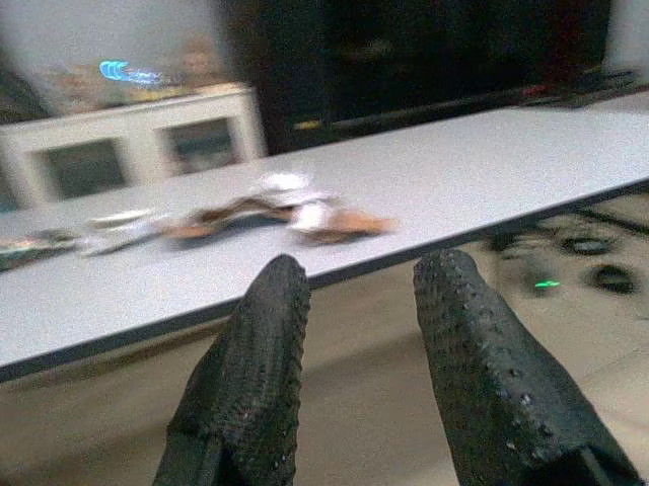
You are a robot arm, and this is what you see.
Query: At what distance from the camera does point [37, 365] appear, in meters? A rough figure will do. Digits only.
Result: 0.35
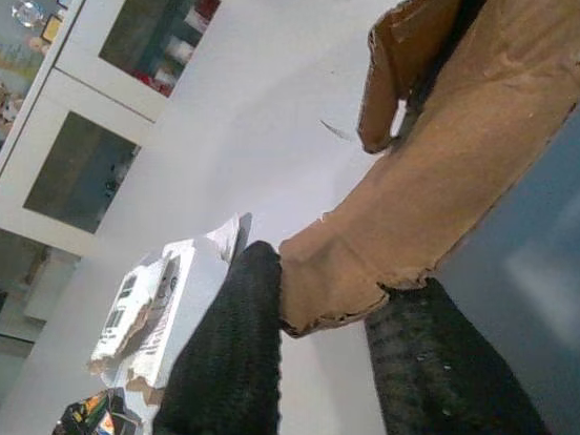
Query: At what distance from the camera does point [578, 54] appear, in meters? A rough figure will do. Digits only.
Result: 0.06
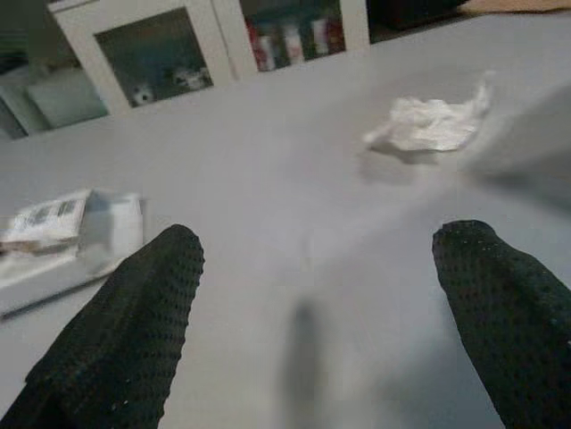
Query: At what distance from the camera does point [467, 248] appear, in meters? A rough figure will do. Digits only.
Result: 0.08
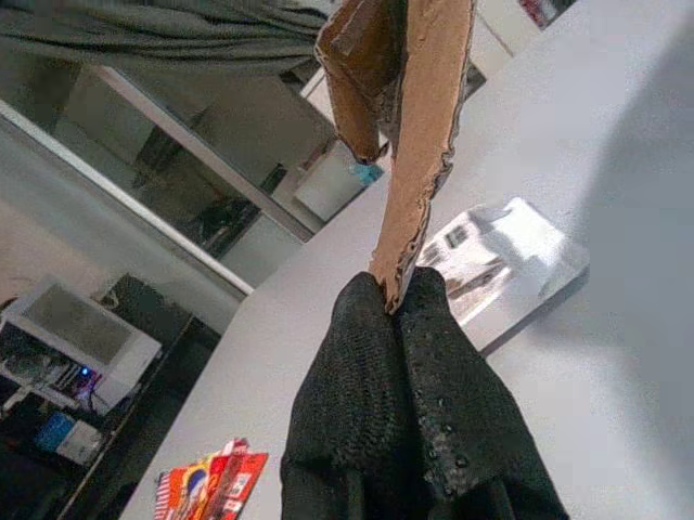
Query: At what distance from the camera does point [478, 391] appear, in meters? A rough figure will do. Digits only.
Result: 0.06
